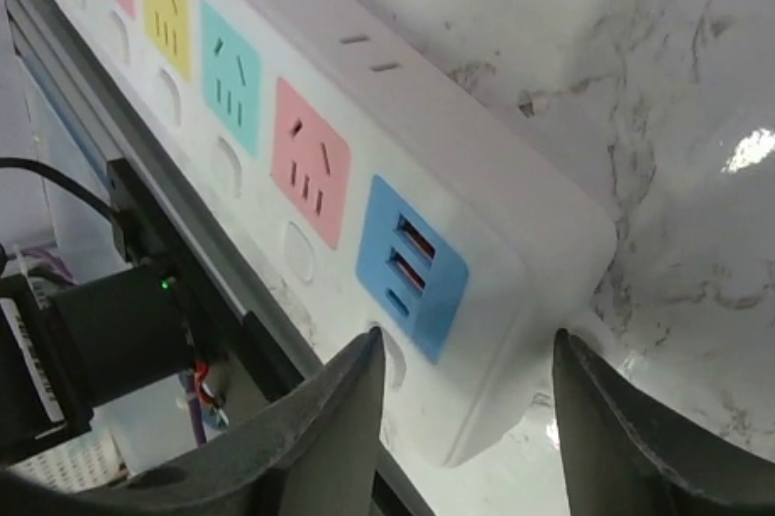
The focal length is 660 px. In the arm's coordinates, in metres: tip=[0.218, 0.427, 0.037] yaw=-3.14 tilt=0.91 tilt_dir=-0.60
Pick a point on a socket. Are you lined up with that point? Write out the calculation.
Socket: at (229, 58)
Spot straight below the gripper: (467, 347)
Gap right in the image ≈ -0.088 m
Gap up in the image ≈ 0.057 m
Image right, in the arm's axes = (cos(yaw), sin(yaw)) = (cos(-3.14), sin(-3.14)) = (-1.000, -0.002)
Image up, in the arm's axes = (-sin(yaw), cos(yaw)) = (0.002, -1.000)
Move = gap right × image right + gap up × image up = -0.088 × (-1.000, -0.002) + 0.057 × (0.002, -1.000) = (0.088, -0.057) m
New position = tip + move = (0.218, 0.427) + (0.088, -0.057) = (0.306, 0.370) m
Distance to move = √(0.088² + (-0.057)²) = 0.105 m
Lined up (within 0.02 m)? 0.105 ≥ 0.02, so no
